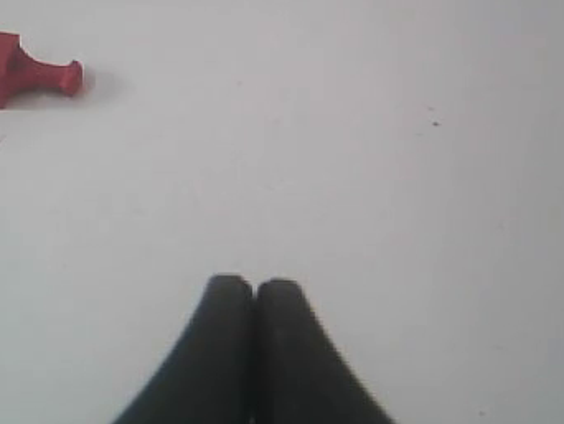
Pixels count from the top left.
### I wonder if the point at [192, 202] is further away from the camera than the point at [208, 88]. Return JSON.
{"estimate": false}

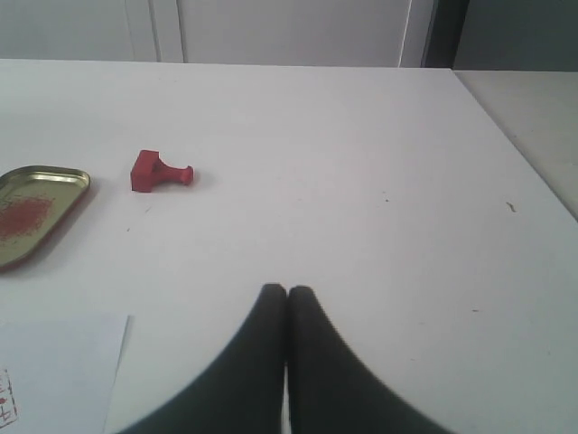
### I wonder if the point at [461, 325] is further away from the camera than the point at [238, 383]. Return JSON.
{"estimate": true}

